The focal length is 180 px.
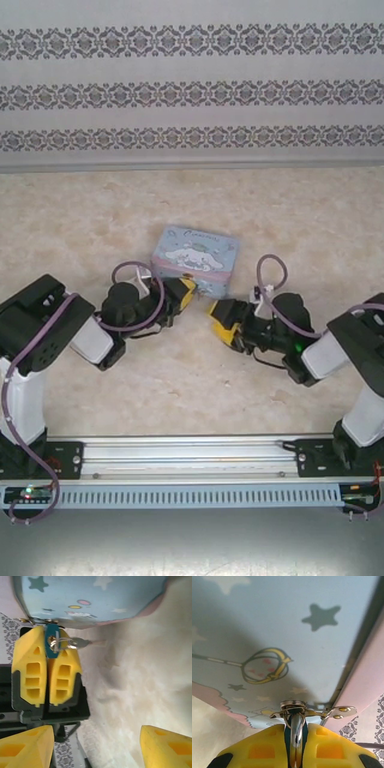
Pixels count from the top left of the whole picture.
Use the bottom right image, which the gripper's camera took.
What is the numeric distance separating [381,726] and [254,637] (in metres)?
0.720

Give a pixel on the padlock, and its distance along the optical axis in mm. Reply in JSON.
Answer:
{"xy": [295, 740], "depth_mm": 66}

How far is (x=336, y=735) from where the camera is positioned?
0.255 ft

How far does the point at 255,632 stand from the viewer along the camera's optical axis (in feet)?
0.128

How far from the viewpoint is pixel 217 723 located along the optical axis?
0.482 feet

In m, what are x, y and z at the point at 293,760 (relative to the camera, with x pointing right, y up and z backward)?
(0.002, -0.034, -0.067)

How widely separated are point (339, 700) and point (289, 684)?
0.023 m

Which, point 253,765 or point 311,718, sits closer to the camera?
point 253,765

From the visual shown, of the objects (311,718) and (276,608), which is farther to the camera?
(311,718)

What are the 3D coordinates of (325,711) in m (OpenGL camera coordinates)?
(0.018, -0.019, -0.083)

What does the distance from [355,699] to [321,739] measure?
2.2 centimetres

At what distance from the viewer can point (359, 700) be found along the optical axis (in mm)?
70

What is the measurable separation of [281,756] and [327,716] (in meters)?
0.036

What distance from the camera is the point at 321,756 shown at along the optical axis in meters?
0.068

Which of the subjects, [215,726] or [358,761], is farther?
[215,726]

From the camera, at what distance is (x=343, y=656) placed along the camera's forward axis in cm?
4.6

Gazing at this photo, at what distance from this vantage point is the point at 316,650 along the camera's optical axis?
0.144 ft

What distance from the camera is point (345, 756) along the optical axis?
6.5 centimetres
